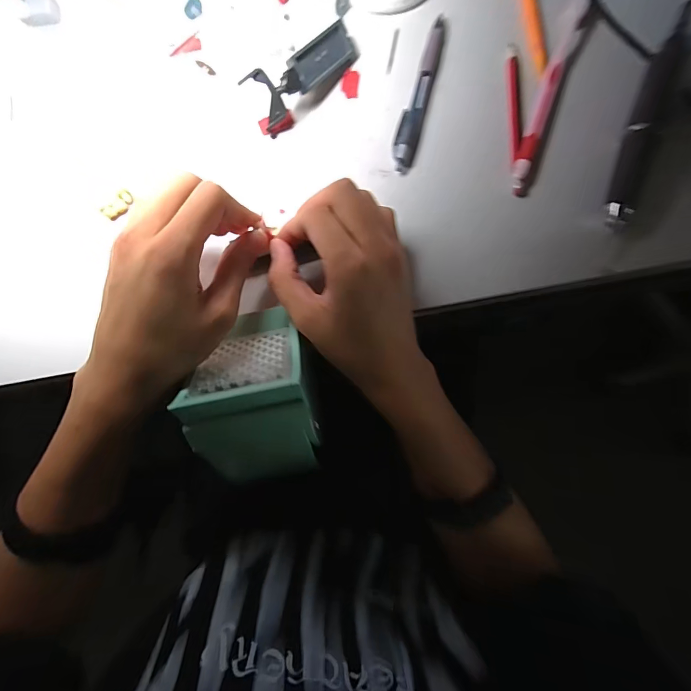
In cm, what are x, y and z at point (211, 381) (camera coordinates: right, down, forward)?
(-8.4, 2.2, 22.6)

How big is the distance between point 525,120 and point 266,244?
23.1 centimetres

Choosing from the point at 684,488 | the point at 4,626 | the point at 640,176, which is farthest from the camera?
the point at 684,488

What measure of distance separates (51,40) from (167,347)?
1.018ft

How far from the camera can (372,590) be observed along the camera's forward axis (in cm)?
32.2

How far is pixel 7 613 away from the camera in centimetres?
23.9

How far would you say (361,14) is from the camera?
1.016ft

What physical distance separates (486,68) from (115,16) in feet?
1.050

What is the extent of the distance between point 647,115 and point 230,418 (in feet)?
1.259

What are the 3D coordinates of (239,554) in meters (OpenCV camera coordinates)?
(-0.089, 0.174, 0.309)

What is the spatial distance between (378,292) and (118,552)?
0.305m

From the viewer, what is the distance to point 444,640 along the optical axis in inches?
11.66

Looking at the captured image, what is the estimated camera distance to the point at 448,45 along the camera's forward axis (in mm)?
309

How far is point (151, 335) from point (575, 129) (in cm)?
35.2

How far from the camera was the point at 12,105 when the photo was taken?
29.5 centimetres

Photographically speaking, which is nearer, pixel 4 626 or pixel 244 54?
pixel 4 626

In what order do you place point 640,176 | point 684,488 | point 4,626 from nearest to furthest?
point 4,626 < point 640,176 < point 684,488

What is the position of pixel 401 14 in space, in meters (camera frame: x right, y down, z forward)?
(0.047, -0.283, 0.309)

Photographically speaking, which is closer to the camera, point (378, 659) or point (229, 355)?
point (229, 355)

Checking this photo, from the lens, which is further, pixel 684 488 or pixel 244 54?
pixel 684 488

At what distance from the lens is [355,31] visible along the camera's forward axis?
0.310 meters

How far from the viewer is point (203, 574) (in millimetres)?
293

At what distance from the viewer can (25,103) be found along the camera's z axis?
11.73 inches
